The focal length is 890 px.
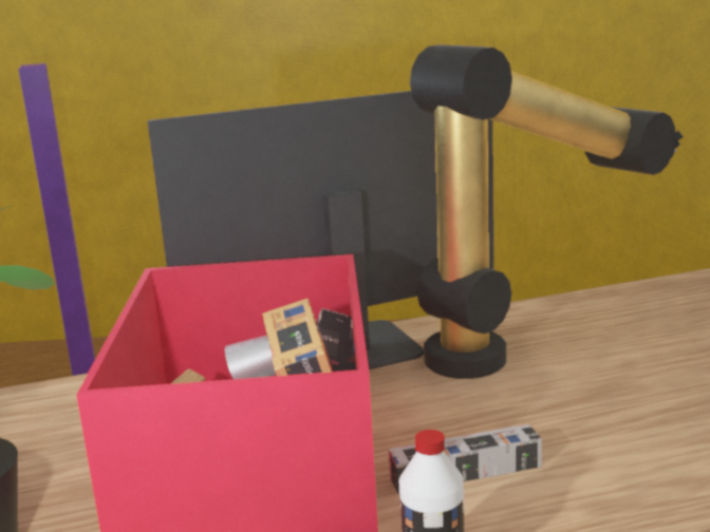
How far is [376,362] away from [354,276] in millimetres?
272

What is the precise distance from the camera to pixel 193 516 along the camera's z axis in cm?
97.0

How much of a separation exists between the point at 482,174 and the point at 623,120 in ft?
0.922

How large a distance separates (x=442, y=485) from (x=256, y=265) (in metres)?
0.514

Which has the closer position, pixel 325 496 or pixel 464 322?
pixel 325 496

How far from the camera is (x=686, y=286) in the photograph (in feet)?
5.604

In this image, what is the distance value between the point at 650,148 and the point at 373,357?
55.9 centimetres

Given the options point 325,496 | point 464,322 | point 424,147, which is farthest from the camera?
point 424,147

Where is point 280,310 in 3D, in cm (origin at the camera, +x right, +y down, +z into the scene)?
(-9.0, 5.4, 108.7)

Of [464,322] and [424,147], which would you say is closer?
[464,322]

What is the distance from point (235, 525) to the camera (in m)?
0.976

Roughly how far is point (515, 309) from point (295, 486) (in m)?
0.788

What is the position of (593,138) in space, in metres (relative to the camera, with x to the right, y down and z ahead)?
(0.375, -0.201, 1.403)

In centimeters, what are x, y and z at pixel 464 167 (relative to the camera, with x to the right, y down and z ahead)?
(16.0, -14.5, 130.6)

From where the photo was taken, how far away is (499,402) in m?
1.310

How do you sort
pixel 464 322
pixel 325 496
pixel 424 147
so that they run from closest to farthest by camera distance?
pixel 325 496
pixel 464 322
pixel 424 147

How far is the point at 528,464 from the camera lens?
113.2 centimetres

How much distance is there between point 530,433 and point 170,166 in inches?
24.94

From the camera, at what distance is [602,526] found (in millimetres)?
1015

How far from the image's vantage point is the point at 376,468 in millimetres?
1161

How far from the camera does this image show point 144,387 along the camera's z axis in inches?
36.36

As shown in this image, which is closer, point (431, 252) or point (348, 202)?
point (348, 202)

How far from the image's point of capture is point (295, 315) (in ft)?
3.512
